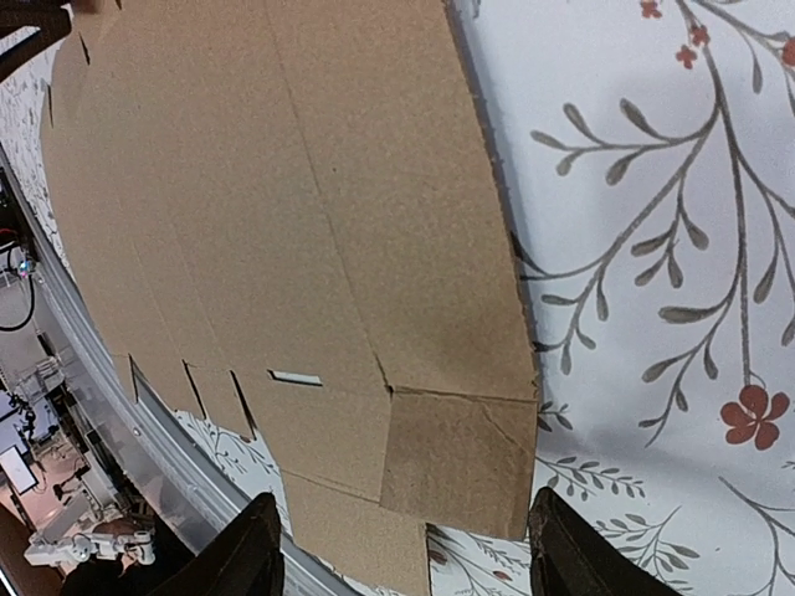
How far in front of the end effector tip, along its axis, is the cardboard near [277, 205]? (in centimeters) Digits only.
6.0
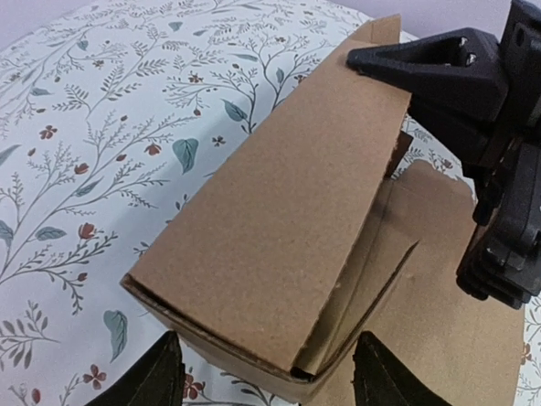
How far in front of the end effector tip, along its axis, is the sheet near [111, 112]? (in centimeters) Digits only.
17.9
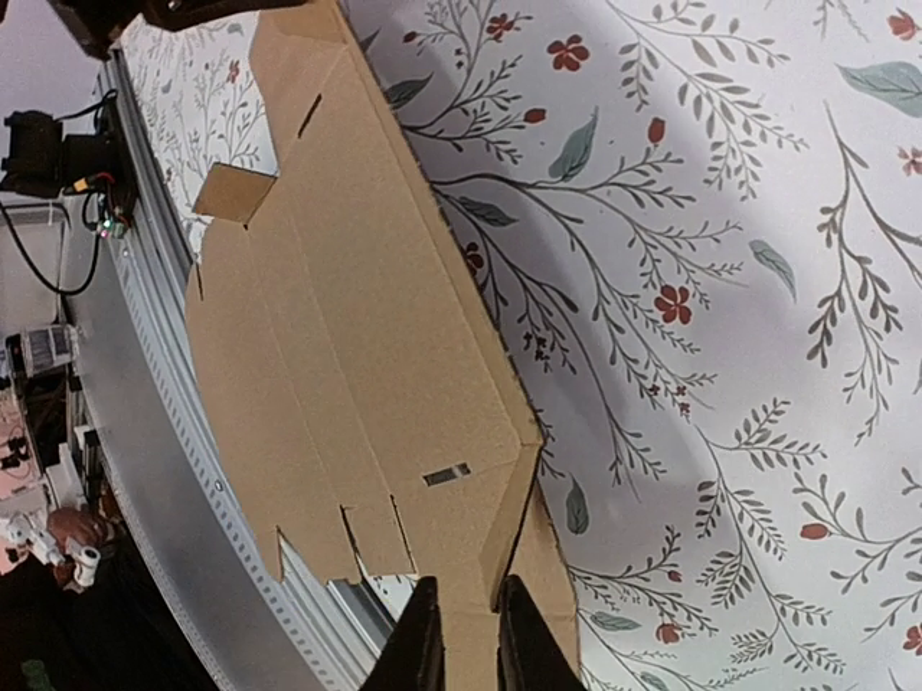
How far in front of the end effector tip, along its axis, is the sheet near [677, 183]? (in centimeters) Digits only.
10.0
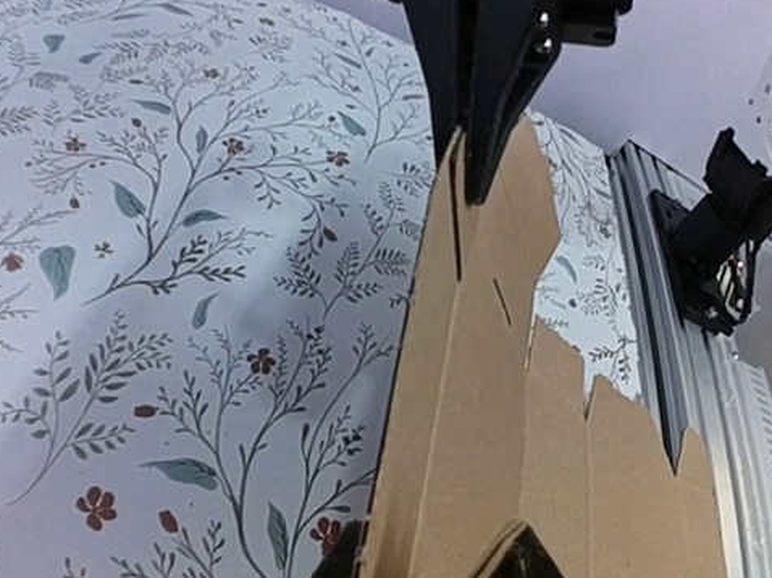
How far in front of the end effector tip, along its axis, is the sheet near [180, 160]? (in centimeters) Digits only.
24.7
